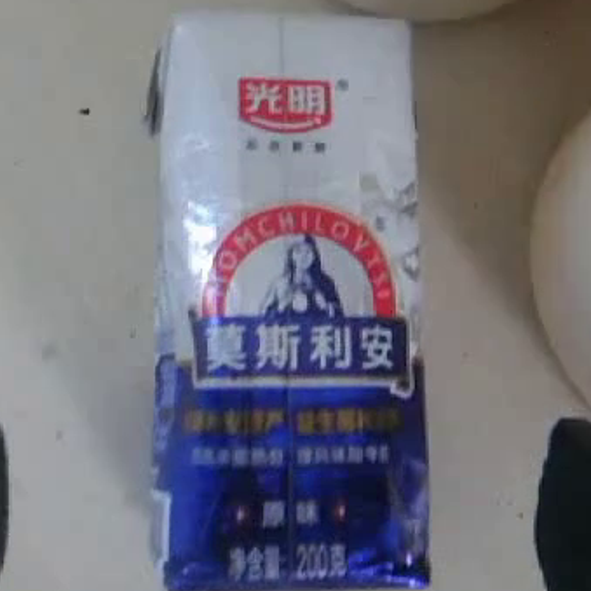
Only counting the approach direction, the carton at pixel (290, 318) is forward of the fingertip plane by 3 centimeters.
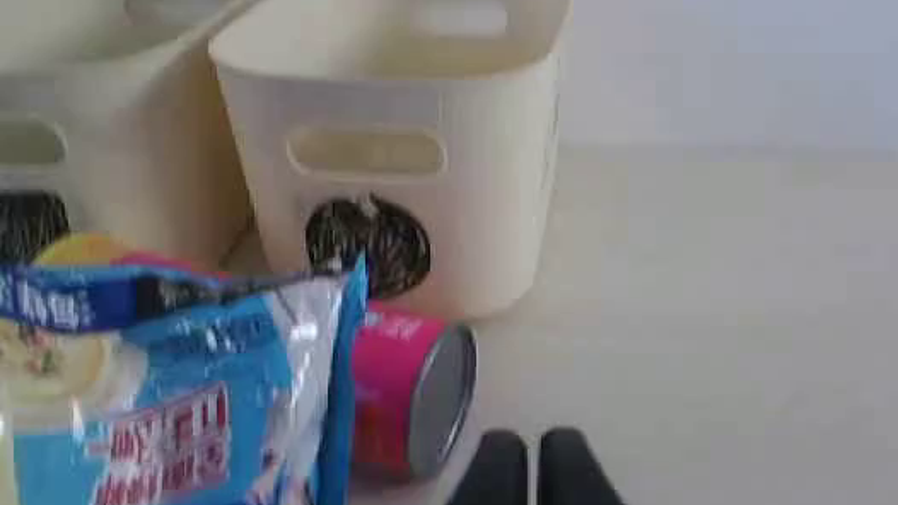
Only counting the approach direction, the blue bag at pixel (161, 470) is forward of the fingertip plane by 10 centimeters.
